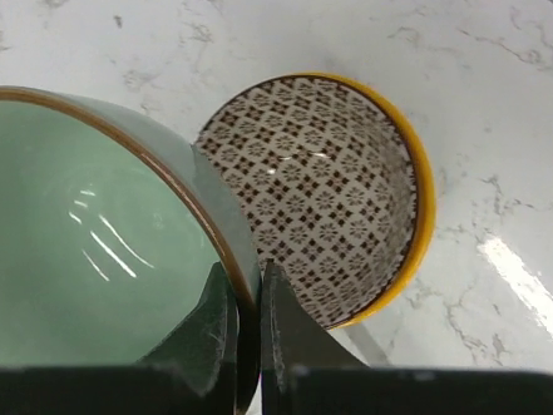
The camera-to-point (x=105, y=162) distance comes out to 6 inches.
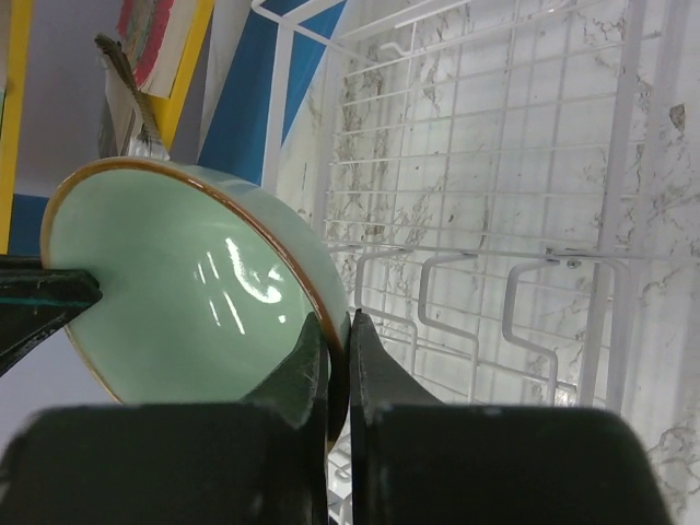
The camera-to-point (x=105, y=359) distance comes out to 7 inches.
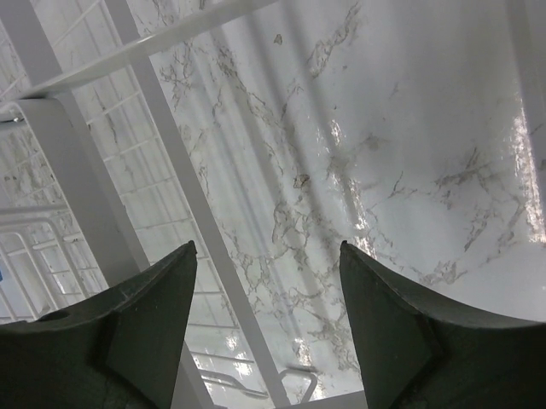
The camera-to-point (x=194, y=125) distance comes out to 9 inches.
